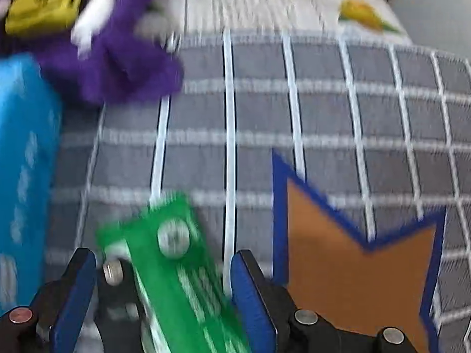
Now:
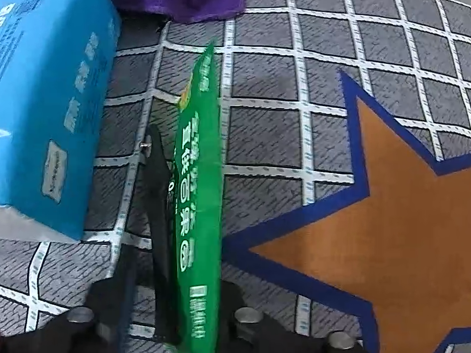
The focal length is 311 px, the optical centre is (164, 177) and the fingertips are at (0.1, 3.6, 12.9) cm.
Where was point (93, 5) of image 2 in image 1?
[30, 105]
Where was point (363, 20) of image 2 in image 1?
[304, 91]
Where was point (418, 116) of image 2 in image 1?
[353, 191]
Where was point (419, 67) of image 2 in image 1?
[361, 135]
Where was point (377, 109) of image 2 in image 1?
[308, 191]
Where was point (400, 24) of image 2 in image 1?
[345, 89]
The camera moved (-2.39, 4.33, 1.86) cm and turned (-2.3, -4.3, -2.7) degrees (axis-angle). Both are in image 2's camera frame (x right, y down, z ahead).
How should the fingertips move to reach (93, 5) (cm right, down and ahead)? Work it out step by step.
Match in image 1: (30, 105)
Lens distortion: too large to triangulate
Depth by eye ≈ 15.3 cm
Right of the camera ≈ -4.0 cm
Down from the camera ≈ -9.7 cm
Offset = (right, down, depth) − fingertips = (-4.0, -9.7, 15.3) − (0.1, 3.6, 12.9) = (-4.1, -13.3, 2.4) cm
Is that point where the fingertips would close? no
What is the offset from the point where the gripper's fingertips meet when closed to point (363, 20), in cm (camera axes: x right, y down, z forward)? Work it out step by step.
Match in image 1: (304, 91)
Lens distortion: too large to triangulate
Depth by eye ≈ 15.7 cm
Right of the camera ≈ 13.3 cm
Down from the camera ≈ -10.5 cm
Offset = (right, down, depth) − fingertips = (13.3, -10.5, 15.7) − (0.1, 3.6, 12.9) = (13.2, -14.1, 2.8) cm
Is that point where the fingertips would close? no
